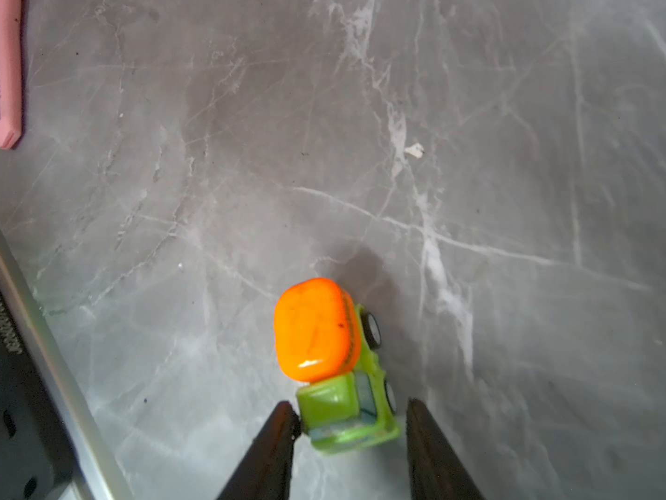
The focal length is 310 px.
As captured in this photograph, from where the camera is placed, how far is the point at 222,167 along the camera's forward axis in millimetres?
165

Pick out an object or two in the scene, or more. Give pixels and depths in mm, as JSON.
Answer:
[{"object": "loose car", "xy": [328, 350], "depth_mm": 95}, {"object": "pink cutter", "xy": [0, 59], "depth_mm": 236}]

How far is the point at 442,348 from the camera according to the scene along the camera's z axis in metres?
0.117

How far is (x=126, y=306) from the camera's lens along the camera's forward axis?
0.175 metres

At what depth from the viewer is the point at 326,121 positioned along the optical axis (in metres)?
0.147

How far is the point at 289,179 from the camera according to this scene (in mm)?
150

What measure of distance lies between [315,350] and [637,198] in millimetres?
118

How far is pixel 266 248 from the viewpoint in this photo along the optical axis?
14.9 centimetres

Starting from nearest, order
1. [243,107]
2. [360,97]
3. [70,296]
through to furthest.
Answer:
[360,97]
[243,107]
[70,296]

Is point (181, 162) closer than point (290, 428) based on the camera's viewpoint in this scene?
No

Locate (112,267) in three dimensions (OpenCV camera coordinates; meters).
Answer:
(-0.123, 0.009, 0.183)

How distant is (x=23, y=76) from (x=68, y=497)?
270 millimetres

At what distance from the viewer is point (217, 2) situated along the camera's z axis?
18.3 cm

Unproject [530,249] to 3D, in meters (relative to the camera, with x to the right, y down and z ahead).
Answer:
(0.072, 0.000, 0.110)

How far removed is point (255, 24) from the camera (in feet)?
0.561

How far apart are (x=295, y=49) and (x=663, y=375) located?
0.628 feet

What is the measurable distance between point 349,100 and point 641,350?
5.50 inches

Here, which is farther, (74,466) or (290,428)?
(74,466)
